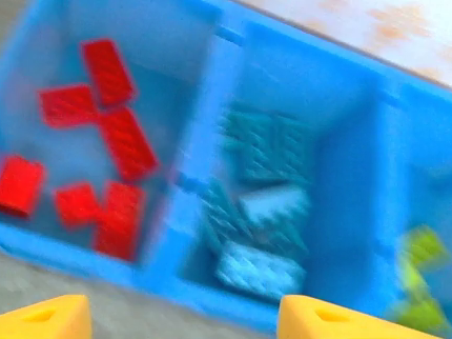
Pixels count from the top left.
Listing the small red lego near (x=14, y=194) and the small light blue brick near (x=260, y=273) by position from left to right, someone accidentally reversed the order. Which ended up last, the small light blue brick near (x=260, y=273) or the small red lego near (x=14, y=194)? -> The small red lego.
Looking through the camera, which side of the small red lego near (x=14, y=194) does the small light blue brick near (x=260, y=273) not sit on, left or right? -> Left.
